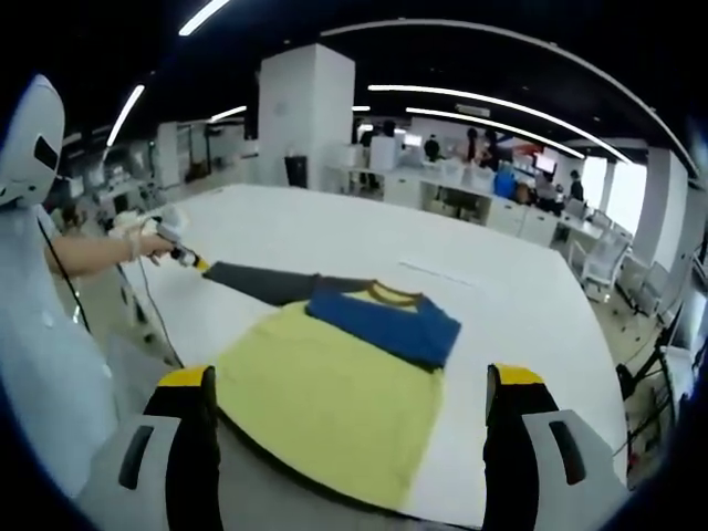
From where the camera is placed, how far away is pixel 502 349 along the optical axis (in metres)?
0.39

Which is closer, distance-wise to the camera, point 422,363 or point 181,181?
point 422,363

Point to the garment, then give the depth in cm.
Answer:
(332,393), 31.7 cm

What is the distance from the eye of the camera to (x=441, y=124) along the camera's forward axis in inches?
203.33

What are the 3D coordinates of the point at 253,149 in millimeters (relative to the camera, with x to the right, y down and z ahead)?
(-1509, -1834, 3162)

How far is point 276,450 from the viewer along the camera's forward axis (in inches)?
8.90

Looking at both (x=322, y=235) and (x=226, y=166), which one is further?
(x=226, y=166)

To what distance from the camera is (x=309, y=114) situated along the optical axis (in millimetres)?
2497

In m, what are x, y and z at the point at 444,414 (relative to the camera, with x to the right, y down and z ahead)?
(0.142, 0.222, 0.280)

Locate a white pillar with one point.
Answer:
(304, 116)

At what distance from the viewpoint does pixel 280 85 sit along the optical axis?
8.051 ft

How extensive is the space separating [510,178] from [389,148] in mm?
1366

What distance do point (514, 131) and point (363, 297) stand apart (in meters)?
6.82

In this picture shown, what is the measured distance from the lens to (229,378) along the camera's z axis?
315 mm

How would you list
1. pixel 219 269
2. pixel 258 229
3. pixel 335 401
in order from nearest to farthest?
pixel 335 401, pixel 219 269, pixel 258 229

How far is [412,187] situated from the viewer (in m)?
2.37

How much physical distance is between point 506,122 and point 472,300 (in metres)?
6.61

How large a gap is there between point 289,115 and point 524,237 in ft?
10.52

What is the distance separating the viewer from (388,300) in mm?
522

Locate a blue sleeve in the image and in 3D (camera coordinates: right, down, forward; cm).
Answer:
(382,324), at (6.4, 11.5, 45.0)
